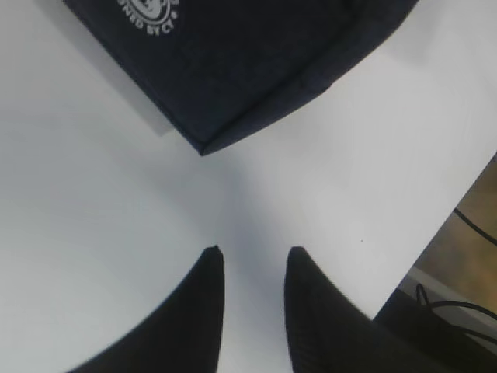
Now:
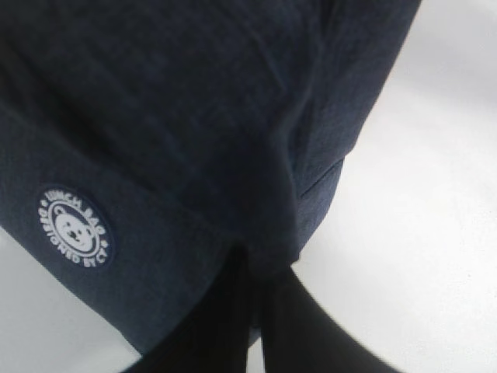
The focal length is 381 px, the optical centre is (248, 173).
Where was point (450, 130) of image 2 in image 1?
out of view
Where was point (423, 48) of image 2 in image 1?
out of view
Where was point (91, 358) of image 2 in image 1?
[117, 131]
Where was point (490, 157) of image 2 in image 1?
[452, 24]
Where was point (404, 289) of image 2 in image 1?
[358, 118]
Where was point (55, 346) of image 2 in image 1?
[86, 117]
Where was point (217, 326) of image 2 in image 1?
on the gripper
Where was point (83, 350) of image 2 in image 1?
[110, 123]
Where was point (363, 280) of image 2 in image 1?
[330, 107]
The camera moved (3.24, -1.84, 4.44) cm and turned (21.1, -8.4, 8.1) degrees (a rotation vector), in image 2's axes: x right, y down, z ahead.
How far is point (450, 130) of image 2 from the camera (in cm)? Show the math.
Match in image 1: out of view, so can't triangulate
Depth by eye ≈ 26.8 cm
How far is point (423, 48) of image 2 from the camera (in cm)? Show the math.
Match in image 1: out of view, so can't triangulate
Depth by eye ≈ 30.0 cm
